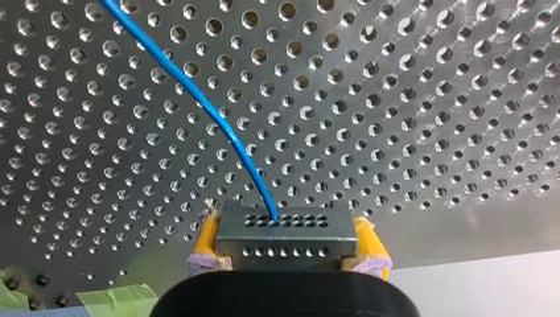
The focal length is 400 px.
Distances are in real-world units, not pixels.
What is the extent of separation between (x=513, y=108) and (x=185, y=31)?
197 millimetres

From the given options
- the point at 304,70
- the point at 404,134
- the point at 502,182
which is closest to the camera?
the point at 304,70

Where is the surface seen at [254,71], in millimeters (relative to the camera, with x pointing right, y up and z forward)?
(-16, 56, 228)

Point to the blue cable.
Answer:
[218, 119]

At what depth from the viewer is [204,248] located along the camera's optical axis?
127 mm

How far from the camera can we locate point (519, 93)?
23.3 centimetres

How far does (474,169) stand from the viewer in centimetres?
26.6

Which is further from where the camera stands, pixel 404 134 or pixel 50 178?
pixel 50 178

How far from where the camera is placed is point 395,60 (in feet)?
0.729

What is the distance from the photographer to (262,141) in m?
0.256

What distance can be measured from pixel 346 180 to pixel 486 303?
0.751 feet

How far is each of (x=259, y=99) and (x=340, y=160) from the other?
0.068 metres

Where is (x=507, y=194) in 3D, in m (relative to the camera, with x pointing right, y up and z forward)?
(0.158, -0.018, 0.279)

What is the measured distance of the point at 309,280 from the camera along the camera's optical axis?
87 millimetres

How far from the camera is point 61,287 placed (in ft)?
1.153

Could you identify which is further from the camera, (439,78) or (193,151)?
(193,151)

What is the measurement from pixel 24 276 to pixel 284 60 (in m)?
0.297

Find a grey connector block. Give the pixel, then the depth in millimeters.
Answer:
[291,246], 127 millimeters

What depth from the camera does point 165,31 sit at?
0.215m
